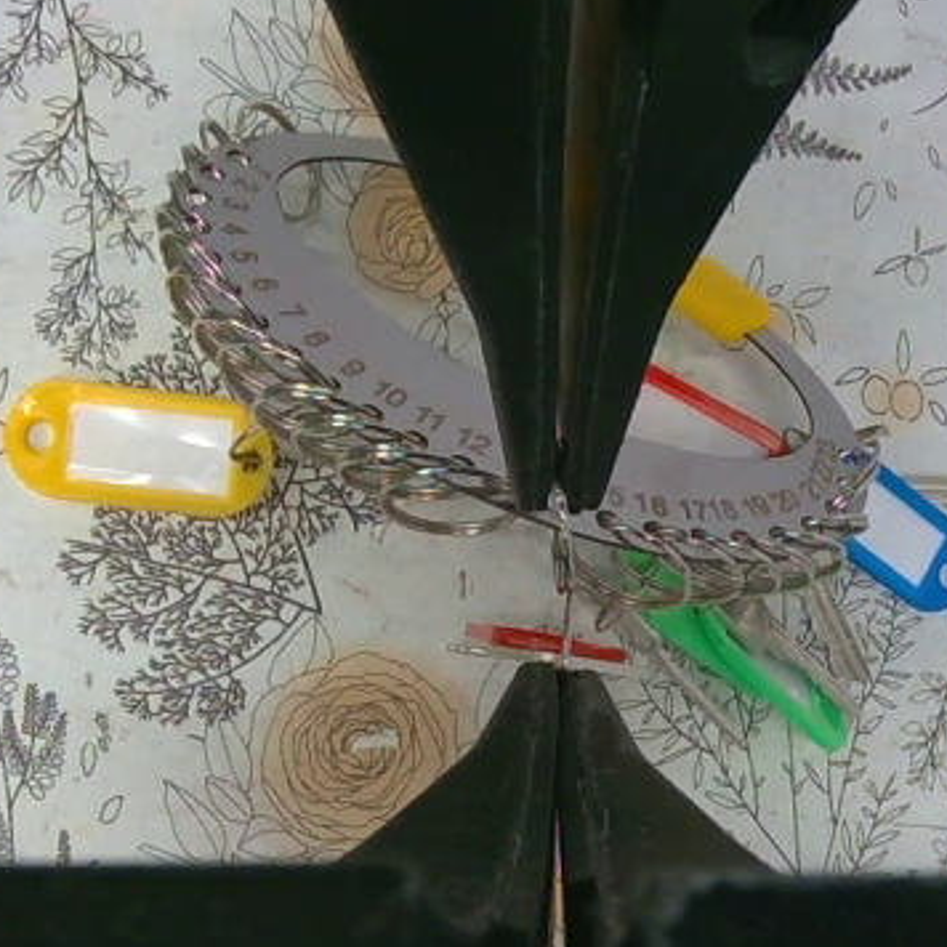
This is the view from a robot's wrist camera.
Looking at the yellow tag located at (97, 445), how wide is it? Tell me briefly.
Something like 2.1 cm.

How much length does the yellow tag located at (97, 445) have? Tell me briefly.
Around 4.8 cm long.

